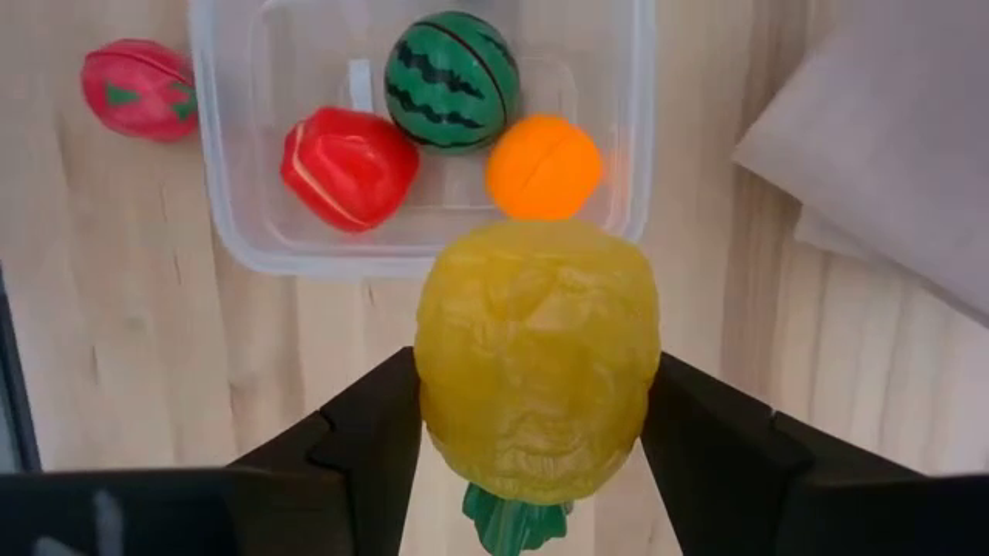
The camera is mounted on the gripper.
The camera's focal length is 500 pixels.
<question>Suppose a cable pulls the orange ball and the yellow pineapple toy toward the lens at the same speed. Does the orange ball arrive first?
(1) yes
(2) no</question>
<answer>2</answer>
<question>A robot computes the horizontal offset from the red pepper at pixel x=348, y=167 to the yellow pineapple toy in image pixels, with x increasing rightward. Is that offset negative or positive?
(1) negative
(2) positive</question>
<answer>2</answer>
